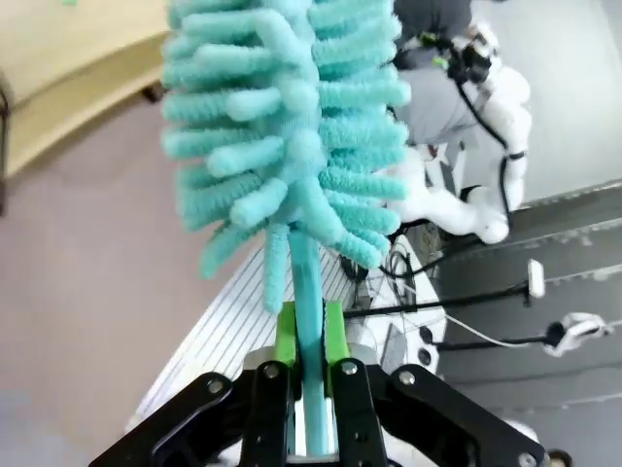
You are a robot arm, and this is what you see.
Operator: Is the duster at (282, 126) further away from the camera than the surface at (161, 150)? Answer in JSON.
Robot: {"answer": false}
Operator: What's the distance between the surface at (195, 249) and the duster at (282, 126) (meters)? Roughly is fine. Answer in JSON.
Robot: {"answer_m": 0.64}
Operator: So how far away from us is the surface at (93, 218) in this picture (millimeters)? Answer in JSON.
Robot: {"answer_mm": 537}
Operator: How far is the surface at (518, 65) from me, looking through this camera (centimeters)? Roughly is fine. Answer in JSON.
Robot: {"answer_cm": 269}
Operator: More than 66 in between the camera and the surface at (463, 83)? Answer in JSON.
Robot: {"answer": false}
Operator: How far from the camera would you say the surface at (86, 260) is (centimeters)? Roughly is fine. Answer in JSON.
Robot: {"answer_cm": 51}
